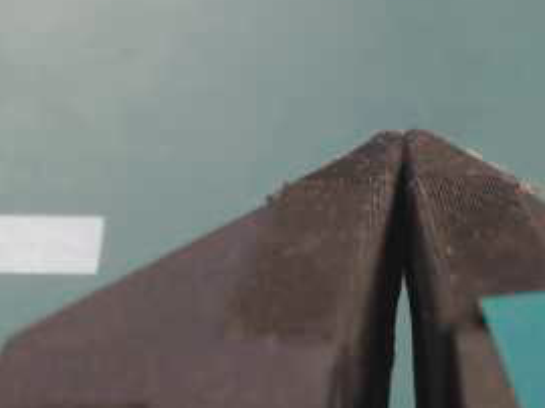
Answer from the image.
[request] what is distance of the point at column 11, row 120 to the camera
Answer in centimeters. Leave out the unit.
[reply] 35.6
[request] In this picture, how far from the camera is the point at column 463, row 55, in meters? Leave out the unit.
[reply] 0.369
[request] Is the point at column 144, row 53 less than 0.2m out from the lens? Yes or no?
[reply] No
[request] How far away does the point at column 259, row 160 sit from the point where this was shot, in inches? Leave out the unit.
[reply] 13.6
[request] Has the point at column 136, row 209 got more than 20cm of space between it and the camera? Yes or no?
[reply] Yes
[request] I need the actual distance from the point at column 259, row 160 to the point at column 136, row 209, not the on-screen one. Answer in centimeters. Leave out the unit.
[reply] 3.5
